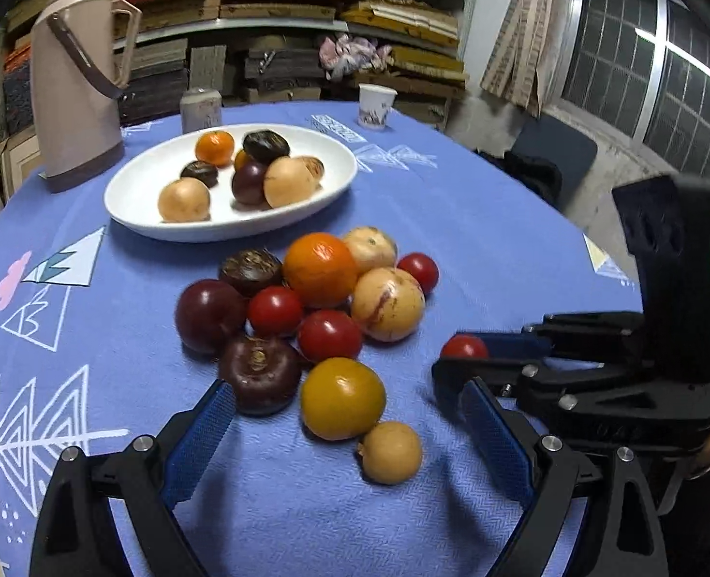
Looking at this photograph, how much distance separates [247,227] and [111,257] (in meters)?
0.132

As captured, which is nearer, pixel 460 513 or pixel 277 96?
pixel 460 513

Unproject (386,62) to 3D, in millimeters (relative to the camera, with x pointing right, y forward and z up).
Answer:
(161, 1161, 1128)

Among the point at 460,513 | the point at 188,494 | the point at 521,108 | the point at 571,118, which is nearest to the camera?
the point at 188,494

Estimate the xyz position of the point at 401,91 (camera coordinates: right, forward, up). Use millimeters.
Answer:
(246, 1287, 1023)

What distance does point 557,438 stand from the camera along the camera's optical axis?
0.065 m

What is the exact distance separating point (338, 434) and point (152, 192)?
0.296 m

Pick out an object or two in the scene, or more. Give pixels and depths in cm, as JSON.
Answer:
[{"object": "red tomato", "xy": [464, 347], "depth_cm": 14.3}, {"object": "blue-clothed desk", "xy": [469, 211], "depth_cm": 32.0}, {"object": "yellow fruit", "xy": [343, 397], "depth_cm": 11.3}, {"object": "striped tan melon-like fruit", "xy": [388, 303], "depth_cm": 15.7}]

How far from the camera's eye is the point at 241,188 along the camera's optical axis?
0.727ft

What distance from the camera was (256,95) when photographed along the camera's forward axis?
3.653 ft

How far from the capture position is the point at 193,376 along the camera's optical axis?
5.41 inches

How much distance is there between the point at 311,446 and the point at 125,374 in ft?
0.370

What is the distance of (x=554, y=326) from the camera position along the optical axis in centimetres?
14.5

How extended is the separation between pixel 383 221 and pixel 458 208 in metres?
0.108

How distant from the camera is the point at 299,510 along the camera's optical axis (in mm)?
101

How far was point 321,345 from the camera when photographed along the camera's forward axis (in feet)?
0.460

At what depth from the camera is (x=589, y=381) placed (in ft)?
0.274

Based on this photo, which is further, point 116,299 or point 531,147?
point 531,147
